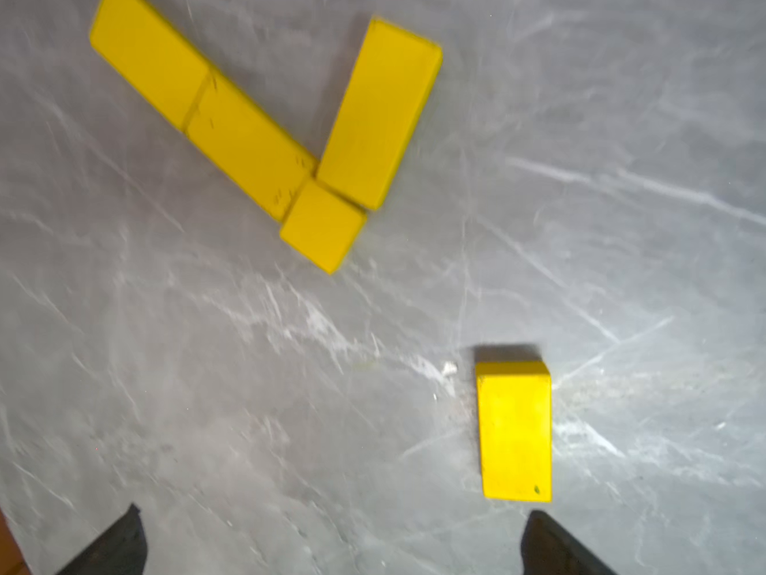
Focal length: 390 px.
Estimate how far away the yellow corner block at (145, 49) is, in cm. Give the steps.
True span: about 6.0 cm
Endpoints: (100, 5), (196, 99)
Apparent span = sqrt((196 - 100)^2 + (99 - 5)^2) = 134 px
Depth = focal length * true span / apparent span = 390 * 6.0 / 134 = 17.5 cm
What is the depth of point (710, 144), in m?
0.140
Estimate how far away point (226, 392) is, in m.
0.232
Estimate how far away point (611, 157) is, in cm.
14.9
